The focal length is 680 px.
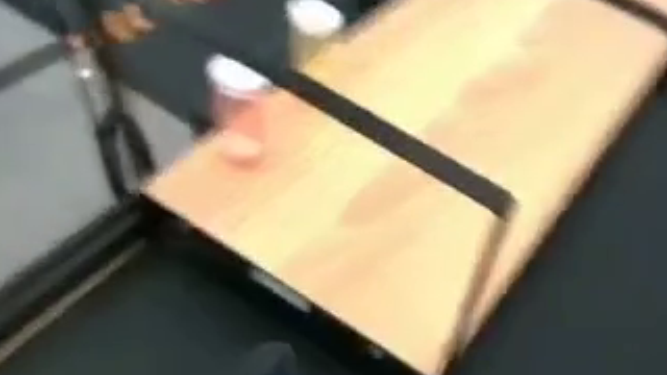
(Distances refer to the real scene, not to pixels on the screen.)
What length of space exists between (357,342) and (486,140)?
17.2 cm

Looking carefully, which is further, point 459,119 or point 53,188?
point 53,188

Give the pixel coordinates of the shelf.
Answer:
[447,142]

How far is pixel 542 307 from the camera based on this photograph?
1.350ft

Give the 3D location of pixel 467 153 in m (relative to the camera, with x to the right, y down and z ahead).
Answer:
(0.088, -0.022, 0.435)

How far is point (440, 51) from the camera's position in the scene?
504 mm

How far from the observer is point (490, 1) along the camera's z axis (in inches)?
21.86

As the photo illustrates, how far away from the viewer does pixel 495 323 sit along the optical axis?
402 millimetres

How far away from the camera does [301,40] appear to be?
1.383ft

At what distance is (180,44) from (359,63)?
1483 mm

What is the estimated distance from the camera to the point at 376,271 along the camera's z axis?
0.365m

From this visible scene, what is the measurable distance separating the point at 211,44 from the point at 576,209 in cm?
30.4

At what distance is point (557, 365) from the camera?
1.259ft

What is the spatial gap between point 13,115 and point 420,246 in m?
1.544

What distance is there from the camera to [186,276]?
1.340 feet

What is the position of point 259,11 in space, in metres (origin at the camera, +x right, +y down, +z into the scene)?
(-0.199, -0.492, 2.012)

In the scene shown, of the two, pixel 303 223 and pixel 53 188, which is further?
pixel 53 188
